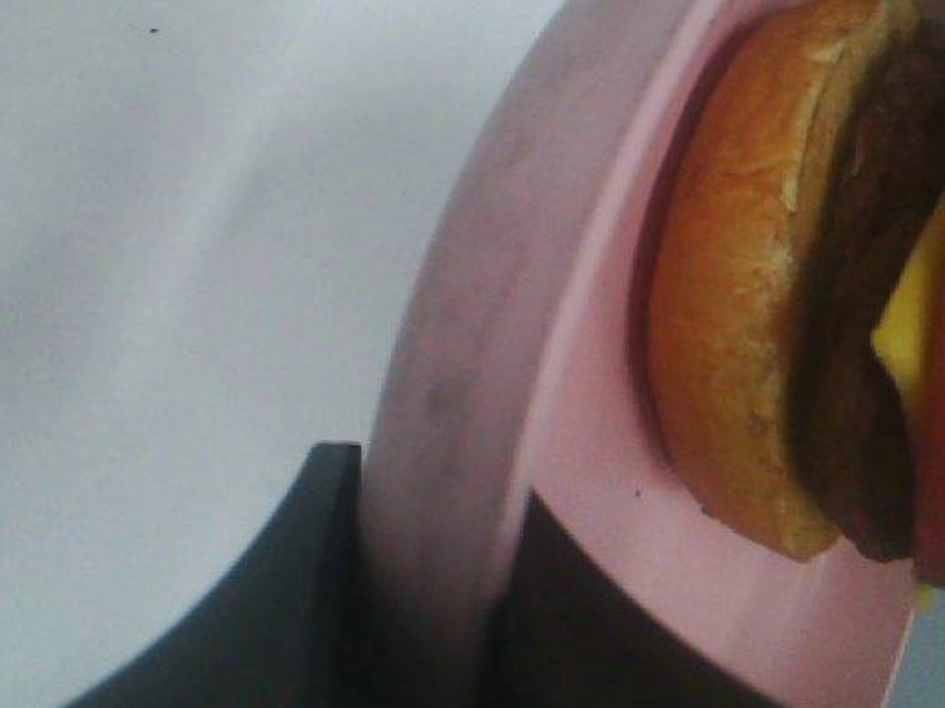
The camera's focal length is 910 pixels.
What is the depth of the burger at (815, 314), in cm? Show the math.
Actual span ~ 8.5 cm
Endpoints: (815, 0), (815, 555)
Apparent span = 555 - 0 = 555 px
Distance from the camera = focal length * actual span / apparent span = 910 * 8.5 / 555 = 13.9 cm
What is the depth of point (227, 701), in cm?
6.3
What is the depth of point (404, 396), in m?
0.088
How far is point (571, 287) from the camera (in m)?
0.076
